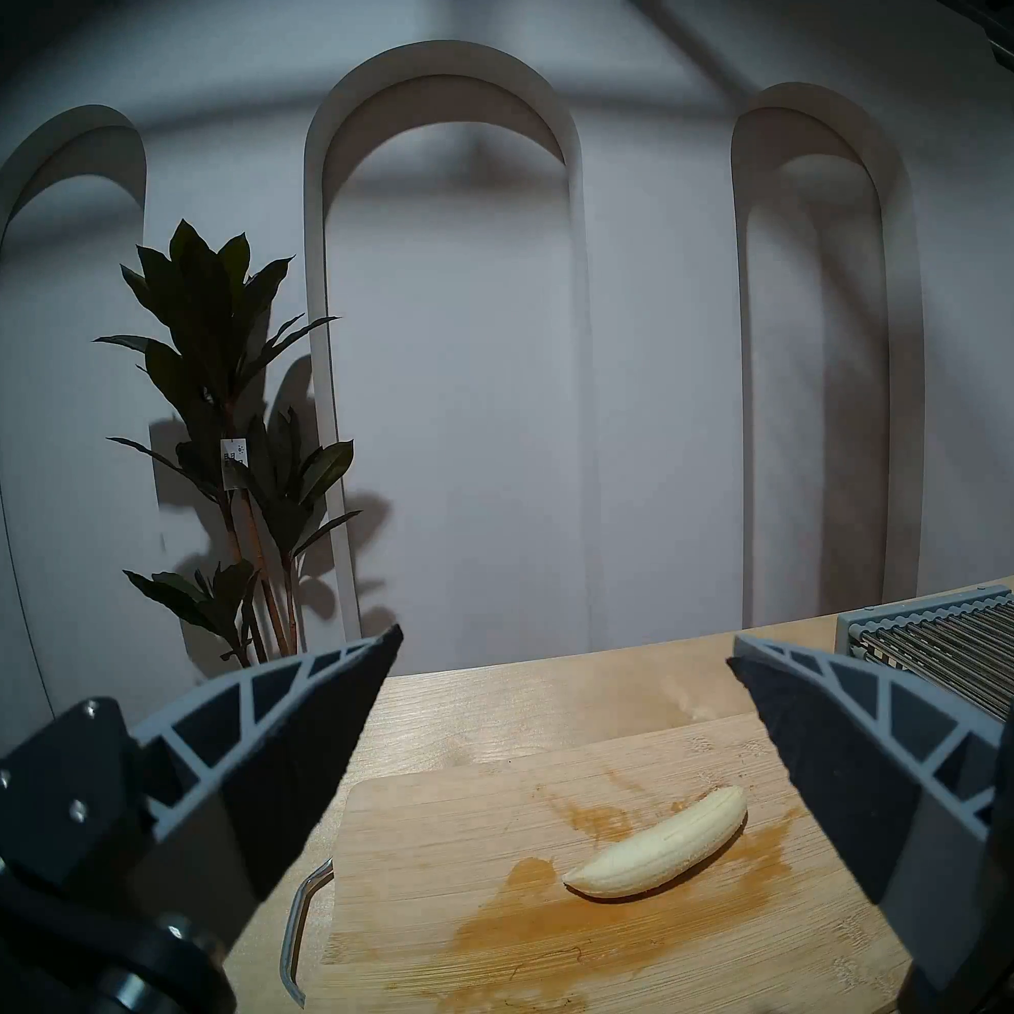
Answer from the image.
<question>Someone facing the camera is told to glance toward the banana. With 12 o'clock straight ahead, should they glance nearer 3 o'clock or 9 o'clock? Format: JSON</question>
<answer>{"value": "9 o'clock"}</answer>
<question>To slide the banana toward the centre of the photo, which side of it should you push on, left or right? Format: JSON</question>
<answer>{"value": "right"}</answer>
